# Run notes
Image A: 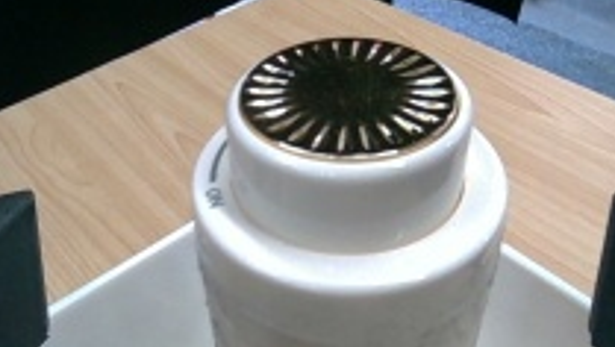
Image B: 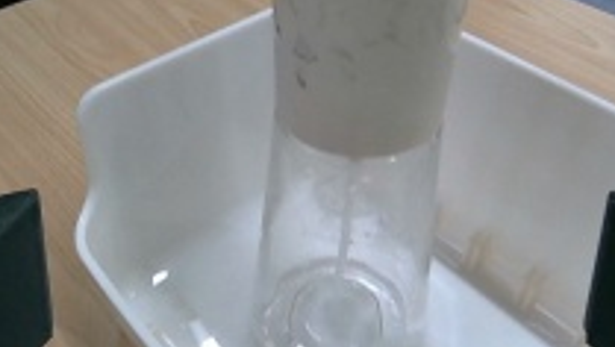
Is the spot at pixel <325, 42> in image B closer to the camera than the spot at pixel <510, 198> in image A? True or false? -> True.
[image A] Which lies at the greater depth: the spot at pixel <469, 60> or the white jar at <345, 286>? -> The spot at pixel <469, 60>.
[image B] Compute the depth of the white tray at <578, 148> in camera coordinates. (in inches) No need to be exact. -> Approximately 8 in.
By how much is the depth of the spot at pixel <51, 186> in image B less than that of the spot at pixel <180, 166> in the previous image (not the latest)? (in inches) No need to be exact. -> 2 in.
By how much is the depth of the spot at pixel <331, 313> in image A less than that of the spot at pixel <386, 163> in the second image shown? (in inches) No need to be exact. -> 3 in.
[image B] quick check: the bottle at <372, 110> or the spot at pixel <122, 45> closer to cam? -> The bottle at <372, 110>.
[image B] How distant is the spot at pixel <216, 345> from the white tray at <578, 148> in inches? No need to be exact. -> Approximately 6 in.
